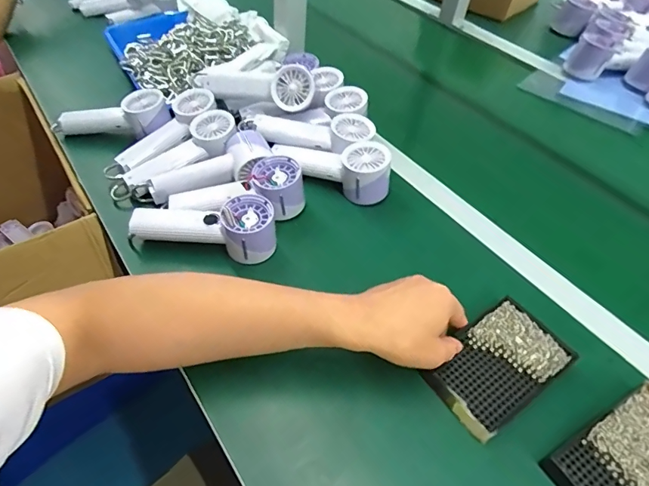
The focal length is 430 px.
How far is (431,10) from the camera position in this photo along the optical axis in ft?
3.31

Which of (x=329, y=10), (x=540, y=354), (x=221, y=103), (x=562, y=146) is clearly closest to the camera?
(x=540, y=354)

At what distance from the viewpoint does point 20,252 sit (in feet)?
1.73

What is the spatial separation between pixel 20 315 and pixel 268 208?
0.911 feet

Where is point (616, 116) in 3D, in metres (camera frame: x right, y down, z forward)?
(0.544, -0.238, 0.864)

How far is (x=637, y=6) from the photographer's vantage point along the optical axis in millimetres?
1027

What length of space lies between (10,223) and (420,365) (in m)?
1.00

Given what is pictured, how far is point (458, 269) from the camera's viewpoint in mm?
573

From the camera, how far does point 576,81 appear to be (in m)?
0.87

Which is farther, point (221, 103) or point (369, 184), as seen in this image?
point (221, 103)

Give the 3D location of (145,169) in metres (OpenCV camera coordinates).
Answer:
(-0.249, -0.102, 0.572)

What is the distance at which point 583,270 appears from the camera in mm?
1195

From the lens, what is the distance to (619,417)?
0.43 metres

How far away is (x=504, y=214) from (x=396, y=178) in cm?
72.3

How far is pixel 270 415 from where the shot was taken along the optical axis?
0.40 meters

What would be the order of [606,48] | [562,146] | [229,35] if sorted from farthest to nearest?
[562,146]
[606,48]
[229,35]

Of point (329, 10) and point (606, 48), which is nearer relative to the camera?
point (606, 48)

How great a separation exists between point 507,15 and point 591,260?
2.121 feet

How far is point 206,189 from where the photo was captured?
55.8 centimetres

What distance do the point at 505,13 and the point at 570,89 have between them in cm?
28.4

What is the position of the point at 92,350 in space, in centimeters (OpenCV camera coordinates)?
(-19.8, 9.2, 34.7)

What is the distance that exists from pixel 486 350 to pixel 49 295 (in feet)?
1.40

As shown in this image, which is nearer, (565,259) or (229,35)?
(229,35)
